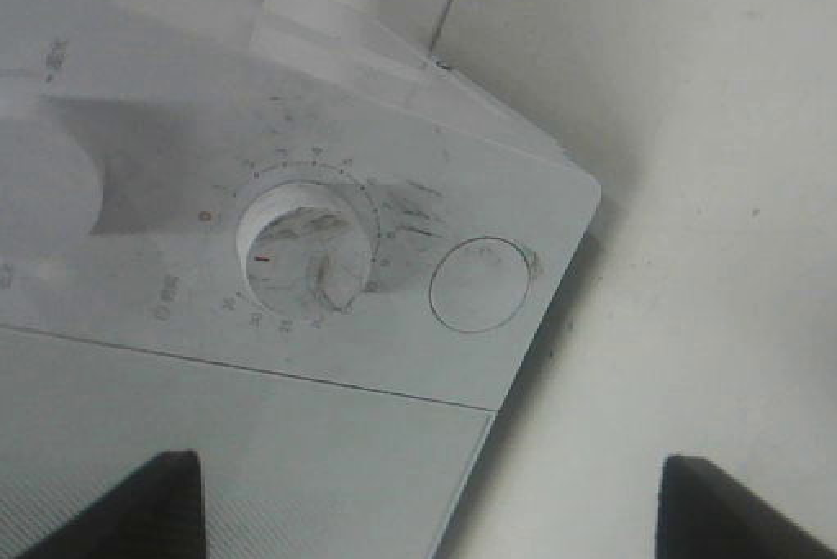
Test: the button at <477, 284> width greater than 1 cm?
[a] Yes
[b] No
=> a
